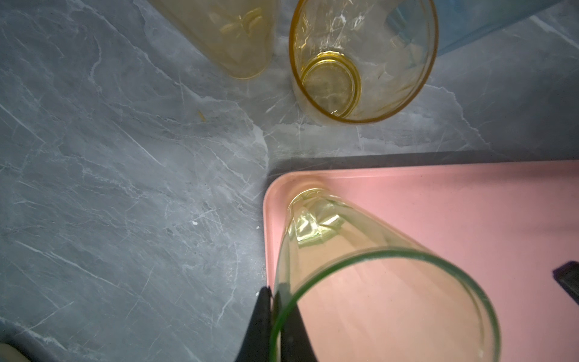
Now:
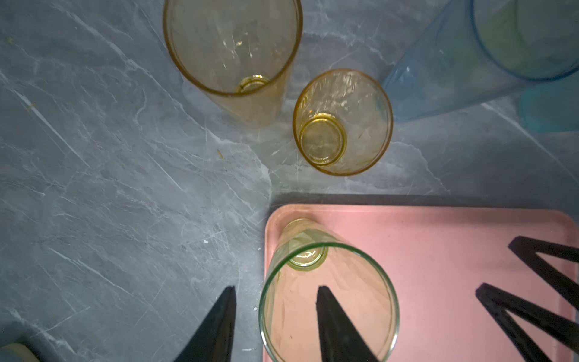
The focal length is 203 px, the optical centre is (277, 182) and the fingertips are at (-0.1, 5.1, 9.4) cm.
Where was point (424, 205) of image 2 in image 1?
[457, 163]
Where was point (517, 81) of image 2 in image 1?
out of view
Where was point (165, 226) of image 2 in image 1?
[145, 208]
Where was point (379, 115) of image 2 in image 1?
[413, 34]
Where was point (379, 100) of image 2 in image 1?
[412, 6]
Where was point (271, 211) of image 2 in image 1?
[269, 183]
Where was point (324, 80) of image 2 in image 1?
out of view
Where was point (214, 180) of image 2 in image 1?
[197, 149]
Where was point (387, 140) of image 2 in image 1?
[430, 65]
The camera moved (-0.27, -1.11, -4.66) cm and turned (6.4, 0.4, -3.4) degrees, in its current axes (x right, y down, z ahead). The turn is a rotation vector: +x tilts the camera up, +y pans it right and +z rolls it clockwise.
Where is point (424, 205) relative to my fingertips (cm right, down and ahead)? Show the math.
Match in image 1: (457, 163)
Lens distortion: small
Corrected for the turn = (457, 163) rotated by (-6.4, -0.4, 3.4) degrees = (454, 196)
Shift in x = 454 − 424 = 30 px
Pixels from centre = 454 − 277 = 177 px
Depth = (focal length × move right − pixels from centre × move ahead) ÷ shift = (203 × (-0.27) − 177 × (-4.66)) ÷ 30 = (-54.81 − (-824.82)) ÷ 30 = 770.01 ÷ 30 = 25.7 cm
Right of the camera ≈ 18.7 cm
Down from the camera ≈ 2.7 cm
Offset = (right, down, depth) − fingertips = (18.7, 2.7, 25.7) − (-0.1, 5.1, 9.4) = (18.8, -2.4, 16.3) cm
Would closing now pinch that exact spot? no
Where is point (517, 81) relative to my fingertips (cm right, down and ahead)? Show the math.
Match in image 1: out of view, so can't triangulate
Depth ≈ 11.9 cm
Right of the camera ≈ 14.1 cm
Down from the camera ≈ -5.5 cm
Offset = (right, down, depth) − fingertips = (14.1, -5.5, 11.9) − (-0.1, 5.1, 9.4) = (14.2, -10.6, 2.5) cm
Would closing now pinch that exact spot? no
